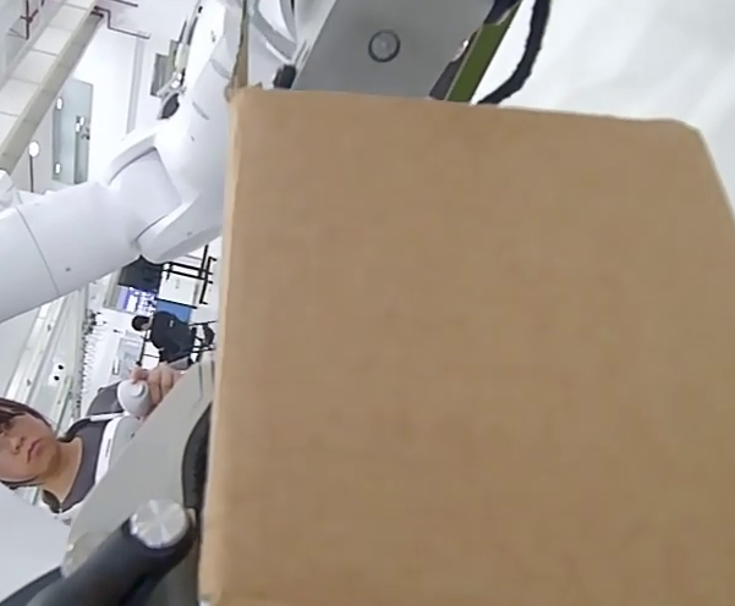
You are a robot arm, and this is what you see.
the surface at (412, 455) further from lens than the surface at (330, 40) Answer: no
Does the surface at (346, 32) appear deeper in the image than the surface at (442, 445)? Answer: yes
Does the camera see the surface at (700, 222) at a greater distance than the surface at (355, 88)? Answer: no
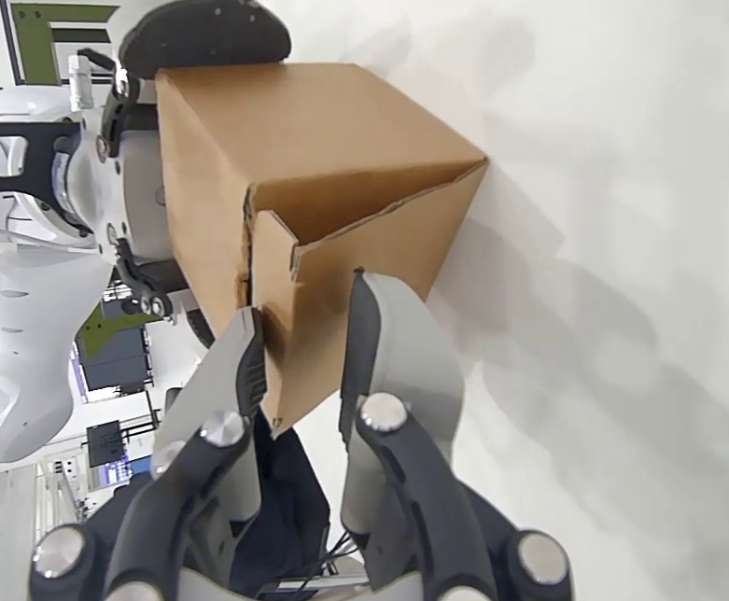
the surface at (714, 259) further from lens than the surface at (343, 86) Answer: no
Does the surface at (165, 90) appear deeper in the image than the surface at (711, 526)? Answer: yes
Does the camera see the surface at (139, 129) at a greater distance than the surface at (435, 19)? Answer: yes
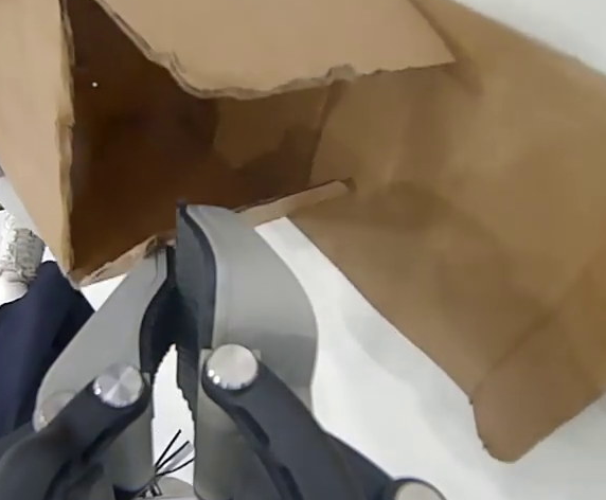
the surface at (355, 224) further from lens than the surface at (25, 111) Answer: yes
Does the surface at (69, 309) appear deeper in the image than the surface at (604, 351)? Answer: yes
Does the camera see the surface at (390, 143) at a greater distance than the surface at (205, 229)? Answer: yes
